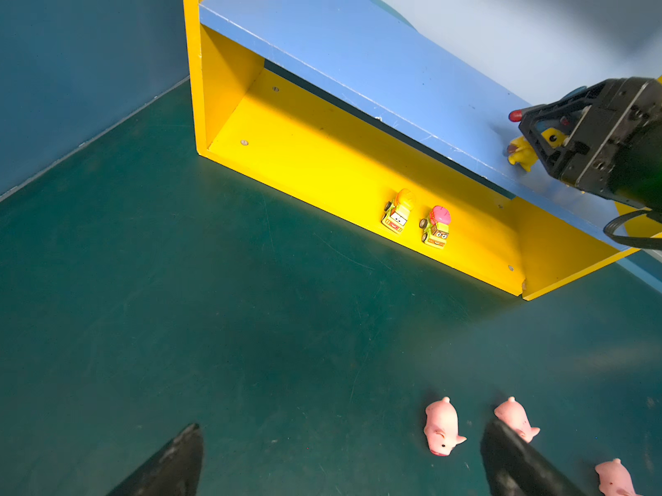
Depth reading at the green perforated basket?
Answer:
I can't see the green perforated basket here.
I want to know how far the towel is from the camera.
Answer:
I don't see the towel anywhere in the frame.
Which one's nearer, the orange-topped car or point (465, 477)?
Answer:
point (465, 477)
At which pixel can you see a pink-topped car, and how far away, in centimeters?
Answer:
(437, 227), 35.9 cm
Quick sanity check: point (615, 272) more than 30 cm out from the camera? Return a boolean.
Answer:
True
